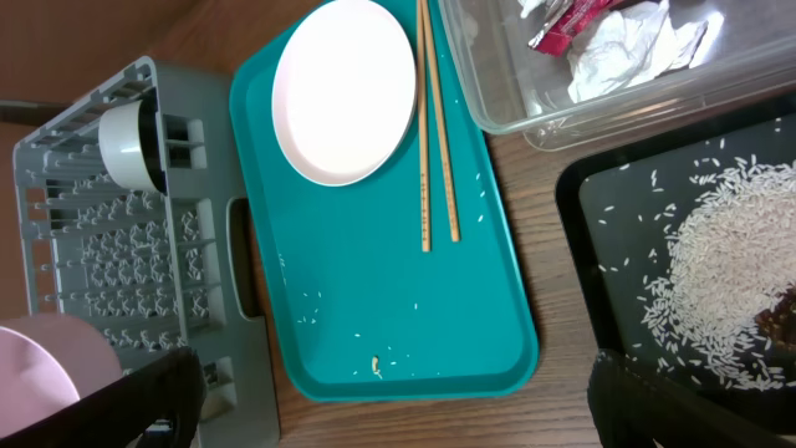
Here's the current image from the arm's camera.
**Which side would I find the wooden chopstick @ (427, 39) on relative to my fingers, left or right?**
right

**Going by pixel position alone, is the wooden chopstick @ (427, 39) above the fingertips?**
Yes.

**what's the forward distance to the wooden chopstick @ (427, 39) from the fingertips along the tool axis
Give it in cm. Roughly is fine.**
33 cm more.

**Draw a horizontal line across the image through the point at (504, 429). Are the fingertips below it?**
No.

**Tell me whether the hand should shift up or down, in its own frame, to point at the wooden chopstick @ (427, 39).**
It's up.

